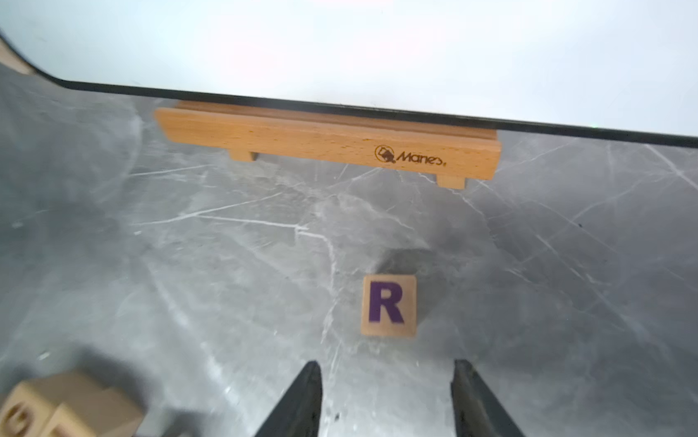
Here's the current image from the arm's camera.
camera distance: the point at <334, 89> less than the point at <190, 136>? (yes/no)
yes
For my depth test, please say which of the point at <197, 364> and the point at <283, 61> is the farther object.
the point at <197, 364>
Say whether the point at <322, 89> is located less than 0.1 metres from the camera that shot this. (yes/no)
no
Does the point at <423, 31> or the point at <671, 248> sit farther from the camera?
the point at <671, 248>
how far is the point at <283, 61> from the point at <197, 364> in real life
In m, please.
0.18 metres
